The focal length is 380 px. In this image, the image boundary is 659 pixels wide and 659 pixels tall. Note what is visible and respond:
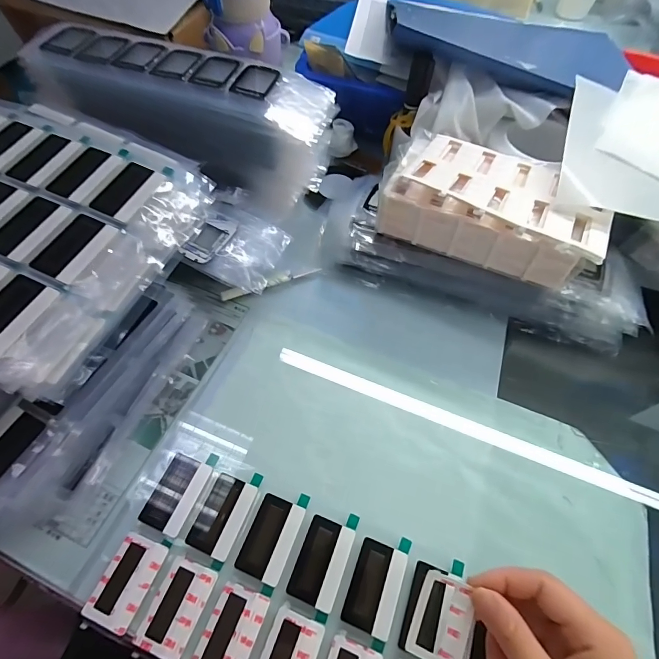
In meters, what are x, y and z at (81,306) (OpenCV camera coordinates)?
(-0.171, -0.016, 0.264)

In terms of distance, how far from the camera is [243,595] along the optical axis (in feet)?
0.874

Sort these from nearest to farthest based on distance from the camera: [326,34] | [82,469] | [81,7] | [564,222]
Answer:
[82,469]
[564,222]
[326,34]
[81,7]

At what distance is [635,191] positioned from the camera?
33.7cm

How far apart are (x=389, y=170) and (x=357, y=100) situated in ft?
0.817

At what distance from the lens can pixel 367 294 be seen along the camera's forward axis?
41.2 centimetres

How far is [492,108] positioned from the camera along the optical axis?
16.13 inches

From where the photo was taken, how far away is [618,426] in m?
1.167

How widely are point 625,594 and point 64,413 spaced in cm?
42.8

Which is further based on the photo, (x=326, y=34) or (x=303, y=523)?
(x=326, y=34)

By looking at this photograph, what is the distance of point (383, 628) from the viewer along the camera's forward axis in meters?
0.260

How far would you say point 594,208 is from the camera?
338 mm

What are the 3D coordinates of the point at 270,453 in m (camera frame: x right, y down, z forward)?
(-0.049, 0.104, 0.321)

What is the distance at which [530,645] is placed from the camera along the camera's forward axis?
0.709ft

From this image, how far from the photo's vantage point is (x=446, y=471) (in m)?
0.324

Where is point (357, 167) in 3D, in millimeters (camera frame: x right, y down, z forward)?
(37, -219, 520)

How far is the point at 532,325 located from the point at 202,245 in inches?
13.20

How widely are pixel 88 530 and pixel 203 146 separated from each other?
361 mm

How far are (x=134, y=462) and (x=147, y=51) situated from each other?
398 millimetres

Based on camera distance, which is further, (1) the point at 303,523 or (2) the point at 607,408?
(2) the point at 607,408

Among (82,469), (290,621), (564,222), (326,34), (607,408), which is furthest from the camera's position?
(607,408)

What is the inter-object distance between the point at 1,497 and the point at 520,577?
1.113 feet

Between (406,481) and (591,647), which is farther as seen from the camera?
(406,481)
